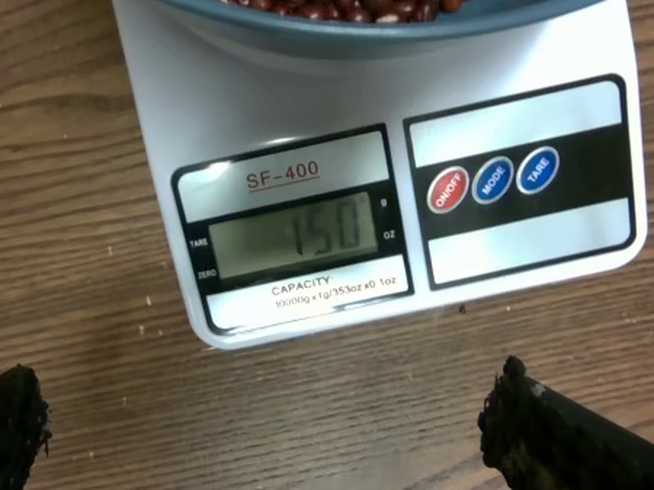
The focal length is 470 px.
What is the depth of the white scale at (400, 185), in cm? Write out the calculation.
True span ≈ 15.1 cm
Edges: (152, 169), (635, 71)
Span in the image = √((635 - 152)² + (169 - 71)²) = 493 px
Depth = focal length · true span / span in the image = 470 · 15.1 / 493 = 14.4 cm
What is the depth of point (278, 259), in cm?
15.2
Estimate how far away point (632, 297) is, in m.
0.169
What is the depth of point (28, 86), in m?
0.167
